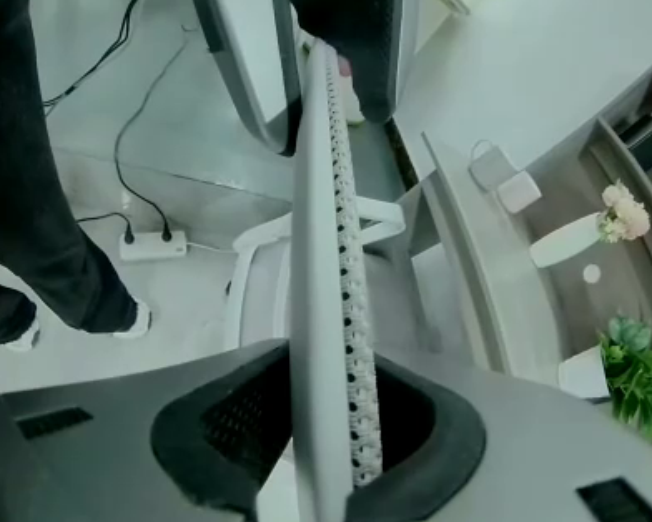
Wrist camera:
Work out which of point 459,208 and point 173,35 is closer to the camera.
point 459,208
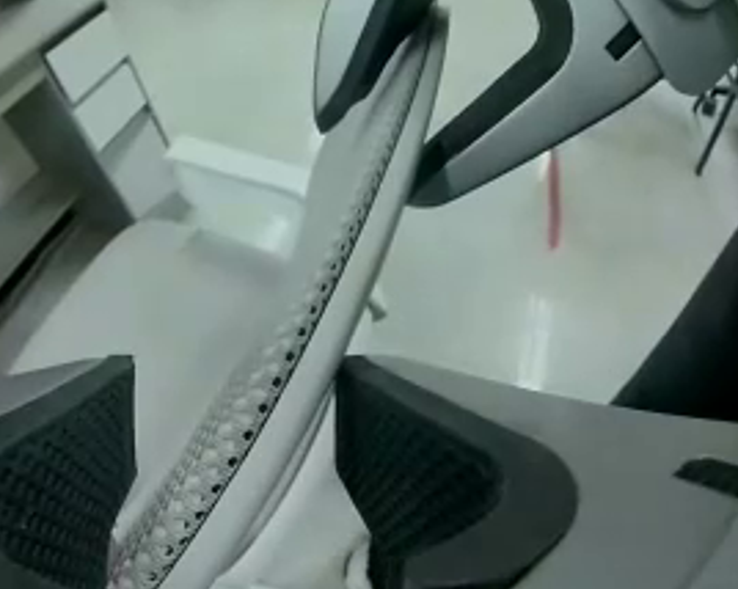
Work out which of point 400,507 and point 271,89 is closer to the camera.
point 400,507
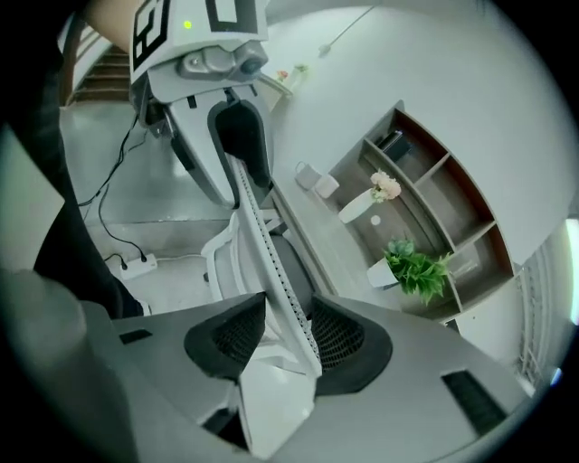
Work out which of point 394,139 and point 224,222 is closer to the camera.
point 394,139
